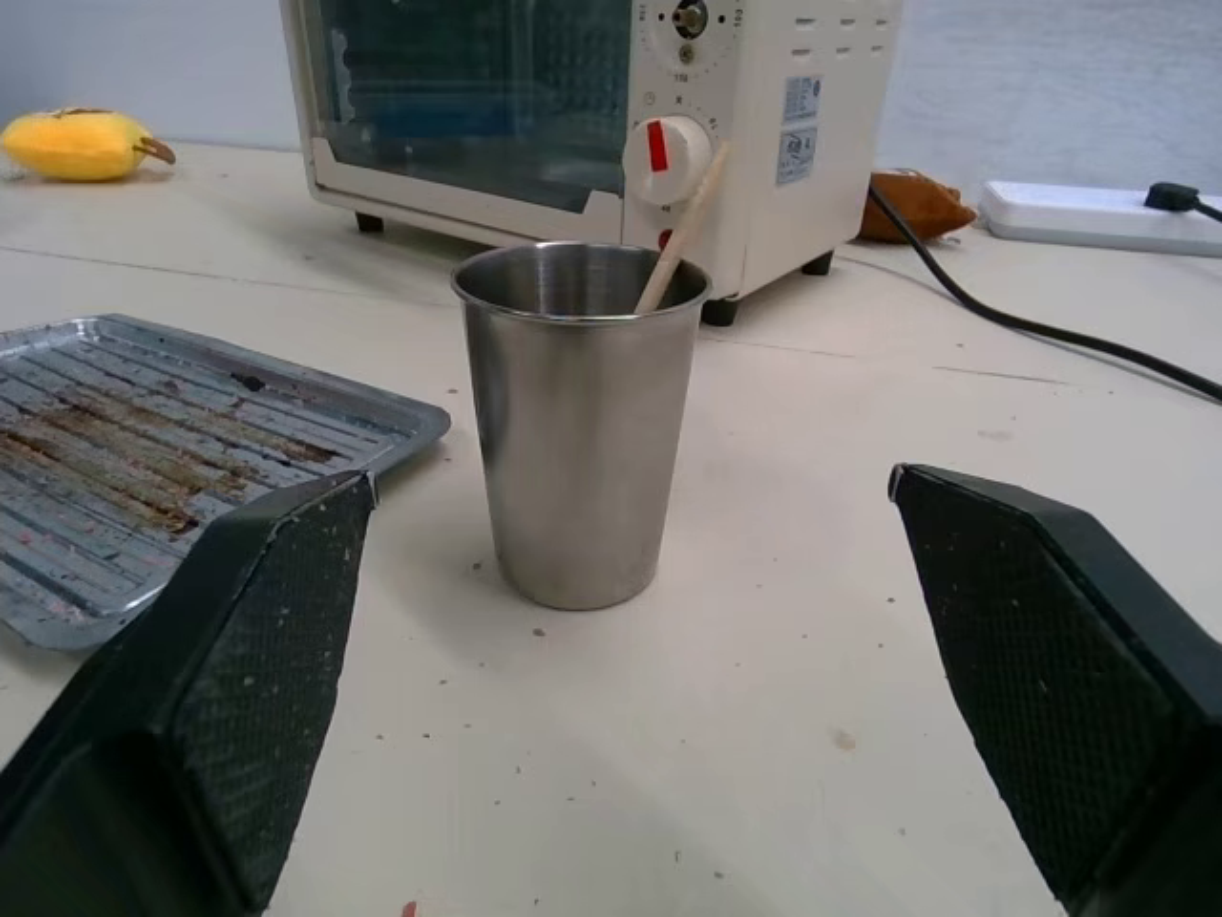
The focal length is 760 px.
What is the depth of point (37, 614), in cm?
18.5
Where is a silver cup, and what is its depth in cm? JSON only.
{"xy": [579, 377], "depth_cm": 16.8}
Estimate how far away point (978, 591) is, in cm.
8.3
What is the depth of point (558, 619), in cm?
20.2
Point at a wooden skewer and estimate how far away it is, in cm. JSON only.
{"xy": [663, 285], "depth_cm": 19.8}
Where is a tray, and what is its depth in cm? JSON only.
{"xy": [142, 428], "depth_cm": 27.4}
